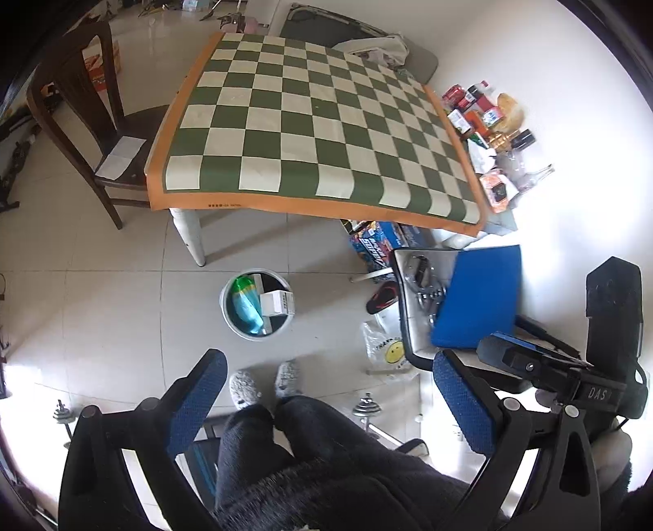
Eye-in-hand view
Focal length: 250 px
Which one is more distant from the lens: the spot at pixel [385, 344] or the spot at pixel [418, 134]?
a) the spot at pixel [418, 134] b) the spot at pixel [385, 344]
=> b) the spot at pixel [385, 344]
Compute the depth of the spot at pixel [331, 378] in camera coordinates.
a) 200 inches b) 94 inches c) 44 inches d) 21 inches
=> c) 44 inches
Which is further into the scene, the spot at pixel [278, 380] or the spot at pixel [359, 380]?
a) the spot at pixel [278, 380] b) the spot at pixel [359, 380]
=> b) the spot at pixel [359, 380]
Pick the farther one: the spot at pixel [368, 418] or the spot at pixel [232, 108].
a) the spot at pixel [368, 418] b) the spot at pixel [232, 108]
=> a) the spot at pixel [368, 418]
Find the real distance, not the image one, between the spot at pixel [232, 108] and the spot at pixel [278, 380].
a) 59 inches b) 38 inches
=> b) 38 inches
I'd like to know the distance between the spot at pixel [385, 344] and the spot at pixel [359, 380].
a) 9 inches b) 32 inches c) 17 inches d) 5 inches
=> a) 9 inches
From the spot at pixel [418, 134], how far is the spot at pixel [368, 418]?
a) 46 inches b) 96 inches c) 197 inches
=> a) 46 inches
